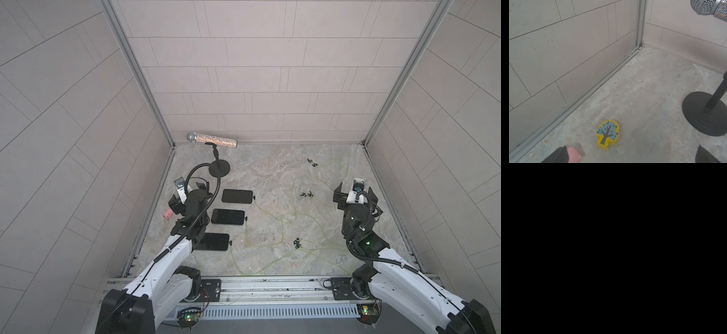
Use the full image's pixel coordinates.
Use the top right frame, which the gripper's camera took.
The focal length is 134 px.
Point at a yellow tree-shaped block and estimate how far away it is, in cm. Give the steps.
Position in the image: (607, 134)
Endpoints: (596, 134), (619, 134)
Span in pixels = 619 − 596 = 23 px
True span ≈ 4.6 cm
Depth = focal length × true span ÷ span in pixels = 134 × 4.6 ÷ 23 = 26.8 cm
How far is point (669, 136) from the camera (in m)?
0.286
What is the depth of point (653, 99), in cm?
35.2
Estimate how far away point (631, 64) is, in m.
0.460
